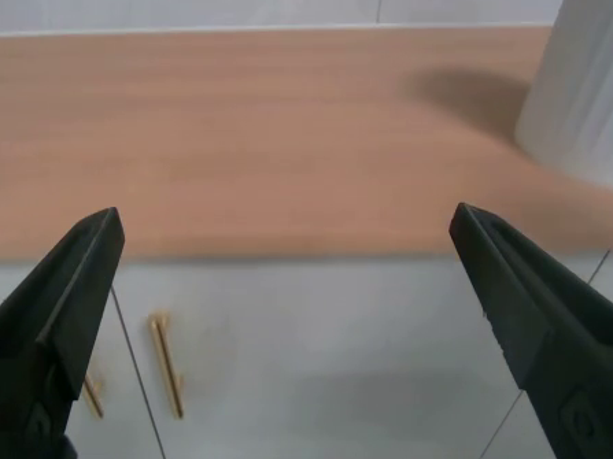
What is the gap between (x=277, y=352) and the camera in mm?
407

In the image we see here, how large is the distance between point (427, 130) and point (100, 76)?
1.356 ft

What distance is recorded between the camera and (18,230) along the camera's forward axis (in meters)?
0.292

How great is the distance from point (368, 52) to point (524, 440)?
57.7 centimetres

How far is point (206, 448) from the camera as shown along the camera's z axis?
0.526m

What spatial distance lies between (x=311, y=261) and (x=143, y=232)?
0.124m

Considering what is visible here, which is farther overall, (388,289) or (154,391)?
(154,391)

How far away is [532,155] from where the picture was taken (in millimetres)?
424

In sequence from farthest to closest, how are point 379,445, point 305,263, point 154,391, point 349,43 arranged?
point 349,43 > point 379,445 > point 154,391 > point 305,263

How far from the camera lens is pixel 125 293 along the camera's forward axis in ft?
1.096

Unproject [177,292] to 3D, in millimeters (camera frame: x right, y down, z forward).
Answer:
(-102, 50, 339)

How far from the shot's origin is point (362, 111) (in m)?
0.491

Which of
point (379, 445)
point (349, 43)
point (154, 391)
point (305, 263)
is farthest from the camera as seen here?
point (349, 43)

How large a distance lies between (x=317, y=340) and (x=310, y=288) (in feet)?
0.238

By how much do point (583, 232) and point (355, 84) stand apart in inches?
12.72

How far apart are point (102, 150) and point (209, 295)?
17.4 centimetres

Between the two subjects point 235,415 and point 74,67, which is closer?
point 235,415

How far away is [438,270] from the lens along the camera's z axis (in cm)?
35.7

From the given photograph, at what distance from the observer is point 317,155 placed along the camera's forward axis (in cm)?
40.3

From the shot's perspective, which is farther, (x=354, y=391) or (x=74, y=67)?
(x=74, y=67)

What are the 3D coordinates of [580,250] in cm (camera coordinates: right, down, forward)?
(19.7, 1.5, 34.3)

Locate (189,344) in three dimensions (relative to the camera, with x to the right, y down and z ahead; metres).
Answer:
(-0.105, 0.103, 0.386)

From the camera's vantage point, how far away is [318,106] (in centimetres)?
50.1
